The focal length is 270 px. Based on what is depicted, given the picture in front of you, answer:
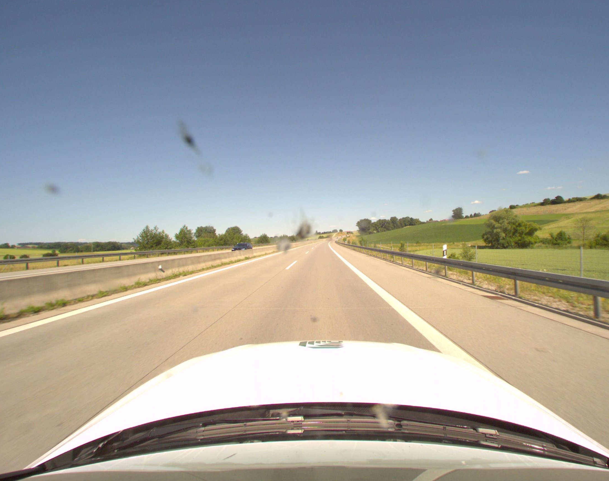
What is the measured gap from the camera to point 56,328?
5130 millimetres

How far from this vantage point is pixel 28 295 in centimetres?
647

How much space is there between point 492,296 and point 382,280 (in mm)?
3713

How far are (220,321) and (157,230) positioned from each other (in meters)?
41.2

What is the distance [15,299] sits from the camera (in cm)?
623

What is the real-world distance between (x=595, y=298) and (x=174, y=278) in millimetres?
13323

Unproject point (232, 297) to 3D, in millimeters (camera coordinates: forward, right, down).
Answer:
(7438, -1948, 1542)

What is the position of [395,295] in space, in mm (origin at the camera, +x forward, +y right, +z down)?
(7285, 2503, 1480)

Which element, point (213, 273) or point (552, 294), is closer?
point (552, 294)

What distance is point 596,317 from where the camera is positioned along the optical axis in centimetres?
472

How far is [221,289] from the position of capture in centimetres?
879

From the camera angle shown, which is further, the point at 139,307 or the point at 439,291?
the point at 439,291

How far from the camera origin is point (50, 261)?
65.8ft

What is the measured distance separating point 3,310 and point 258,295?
5188 millimetres

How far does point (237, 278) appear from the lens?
11445 mm

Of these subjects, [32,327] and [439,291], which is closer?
[32,327]

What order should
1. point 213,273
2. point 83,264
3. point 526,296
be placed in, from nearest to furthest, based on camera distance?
1. point 526,296
2. point 213,273
3. point 83,264

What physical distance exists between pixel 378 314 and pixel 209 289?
5.76 m

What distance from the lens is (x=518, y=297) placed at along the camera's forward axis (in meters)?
6.48

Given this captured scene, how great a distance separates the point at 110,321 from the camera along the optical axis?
5.31 m

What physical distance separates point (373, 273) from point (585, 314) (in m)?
7.51

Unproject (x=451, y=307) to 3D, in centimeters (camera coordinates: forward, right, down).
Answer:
(586, 330, 147)

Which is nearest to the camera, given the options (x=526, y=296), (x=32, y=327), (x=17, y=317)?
(x=32, y=327)
